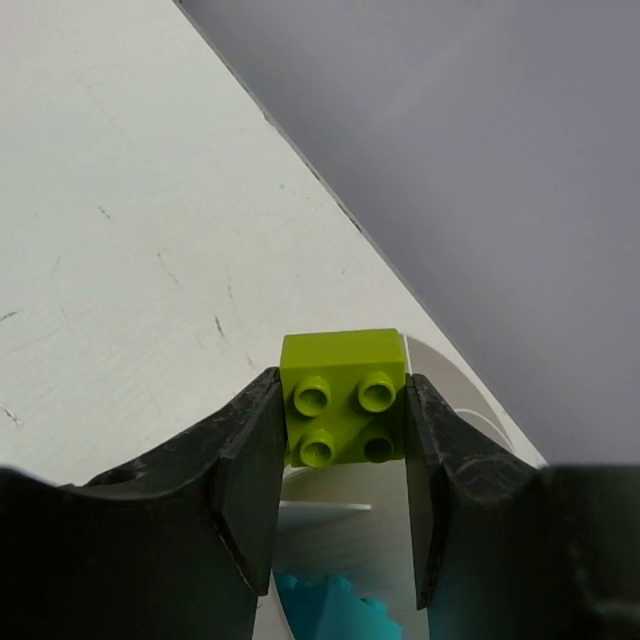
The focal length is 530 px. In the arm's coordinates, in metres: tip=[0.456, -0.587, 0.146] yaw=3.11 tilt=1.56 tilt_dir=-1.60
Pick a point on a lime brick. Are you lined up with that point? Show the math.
Lime brick: pixel (344, 376)
Spot straight below the gripper: (347, 383)
Error right in the picture: about -0.010 m
Error up in the picture: about -0.007 m
Picture right, in the arm's axes = (cos(yaw), sin(yaw)) = (cos(3.11), sin(3.11)) = (-1.000, 0.032)
Picture up, in the arm's axes = (-sin(yaw), cos(yaw)) = (-0.032, -1.000)
Move = error right * picture right + error up * picture up = -0.010 * (-1.000, 0.032) + (-0.007) * (-0.032, -1.000) = (0.010, 0.007) m
Target = tip + move = (0.456, -0.587) + (0.010, 0.007) = (0.466, -0.580) m
Distance to move = sqrt(0.010^2 + 0.007^2) = 0.012 m
Lined up (within 0.02 m)? 0.012 < 0.02, so yes
